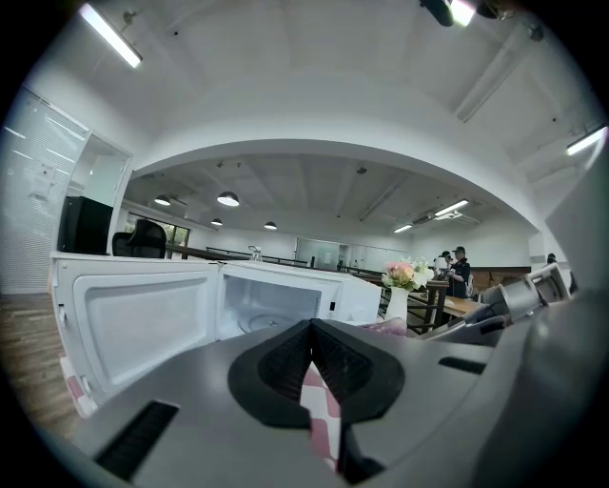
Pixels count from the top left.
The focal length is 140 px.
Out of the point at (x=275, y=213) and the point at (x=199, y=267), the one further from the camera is the point at (x=275, y=213).
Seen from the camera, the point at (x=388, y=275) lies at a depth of 21.2 inches.
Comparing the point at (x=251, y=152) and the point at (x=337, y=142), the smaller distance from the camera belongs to the point at (x=337, y=142).
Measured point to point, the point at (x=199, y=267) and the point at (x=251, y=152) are 63.8 inches apart.
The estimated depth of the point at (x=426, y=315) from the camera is 43.8 inches.
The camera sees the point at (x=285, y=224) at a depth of 202.2 inches.
